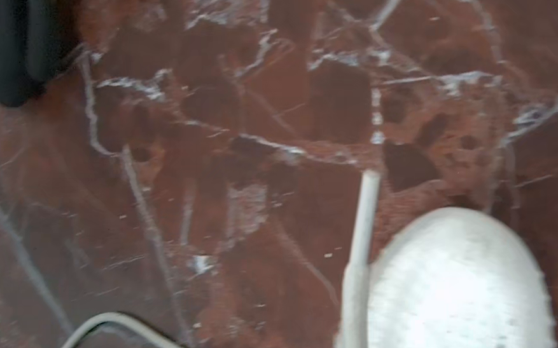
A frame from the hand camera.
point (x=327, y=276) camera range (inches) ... 8.6
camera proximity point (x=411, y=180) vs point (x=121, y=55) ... point (x=411, y=180)
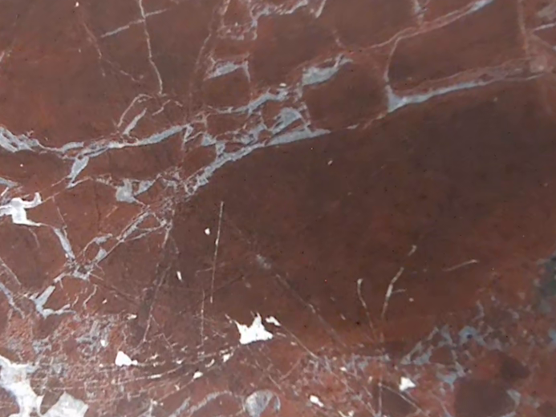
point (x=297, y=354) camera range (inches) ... 7.7
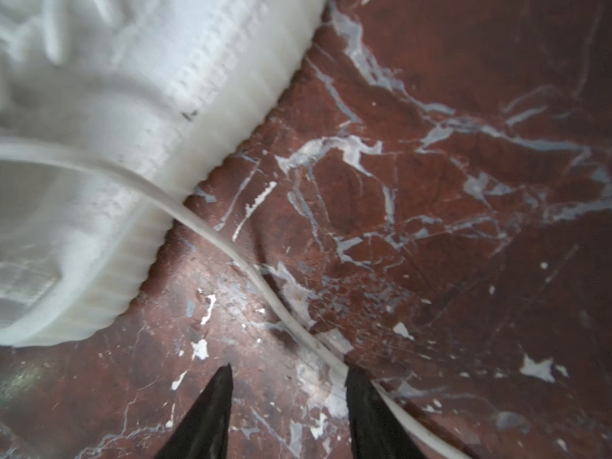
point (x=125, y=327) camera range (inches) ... 5.1
